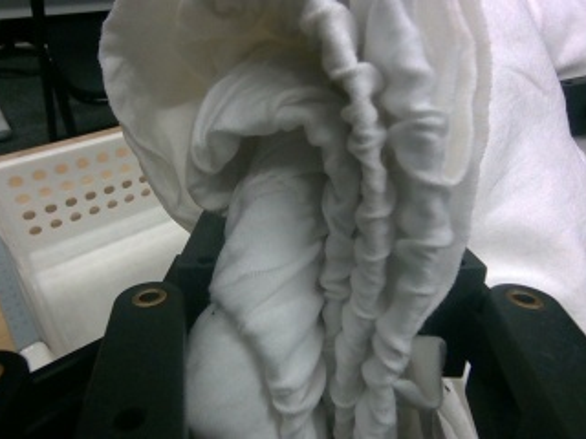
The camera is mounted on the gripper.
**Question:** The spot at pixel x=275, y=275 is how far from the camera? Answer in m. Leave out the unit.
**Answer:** 0.073

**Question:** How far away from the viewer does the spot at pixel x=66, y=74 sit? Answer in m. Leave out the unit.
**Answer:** 0.847

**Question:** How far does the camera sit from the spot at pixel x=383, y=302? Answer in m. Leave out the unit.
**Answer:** 0.068

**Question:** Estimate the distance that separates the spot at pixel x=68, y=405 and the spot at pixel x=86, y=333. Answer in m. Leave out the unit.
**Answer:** 0.234

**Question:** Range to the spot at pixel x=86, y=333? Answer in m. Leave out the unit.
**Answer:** 0.267

